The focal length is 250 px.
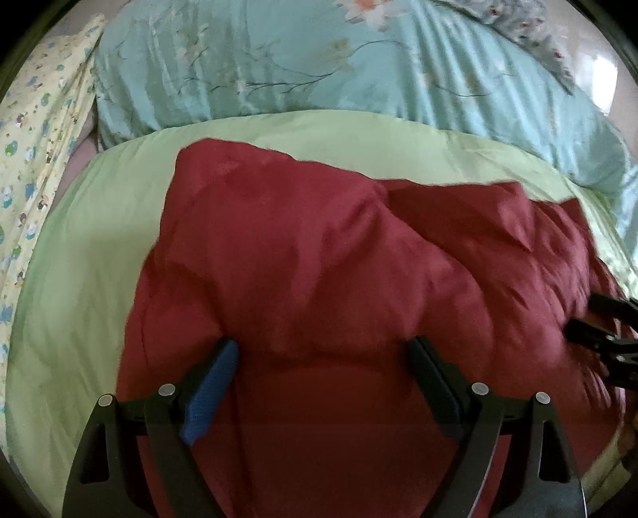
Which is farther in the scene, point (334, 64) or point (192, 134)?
point (192, 134)

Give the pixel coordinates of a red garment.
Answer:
(311, 255)

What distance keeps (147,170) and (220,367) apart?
463mm

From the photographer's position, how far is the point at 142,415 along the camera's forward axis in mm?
53

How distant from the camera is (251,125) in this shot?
44.0cm

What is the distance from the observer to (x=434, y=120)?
1.308 feet

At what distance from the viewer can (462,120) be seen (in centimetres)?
38.4

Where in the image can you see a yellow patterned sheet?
[36,140]

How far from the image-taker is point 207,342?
10.3 cm

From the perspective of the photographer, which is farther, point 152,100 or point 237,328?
point 152,100

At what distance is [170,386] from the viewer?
0.216ft

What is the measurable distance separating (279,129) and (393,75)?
24.2 centimetres

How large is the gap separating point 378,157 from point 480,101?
0.266 metres

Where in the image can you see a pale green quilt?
(80, 279)

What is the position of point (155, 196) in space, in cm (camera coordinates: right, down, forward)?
(-26.9, -10.8, 33.6)

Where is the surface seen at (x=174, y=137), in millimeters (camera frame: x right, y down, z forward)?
(-317, -273, 430)

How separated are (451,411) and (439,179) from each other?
1.326ft

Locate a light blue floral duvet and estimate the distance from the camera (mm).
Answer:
(319, 68), 345 mm

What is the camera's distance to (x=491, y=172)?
1.298 feet

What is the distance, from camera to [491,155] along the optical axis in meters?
0.414

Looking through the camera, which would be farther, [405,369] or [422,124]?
[422,124]
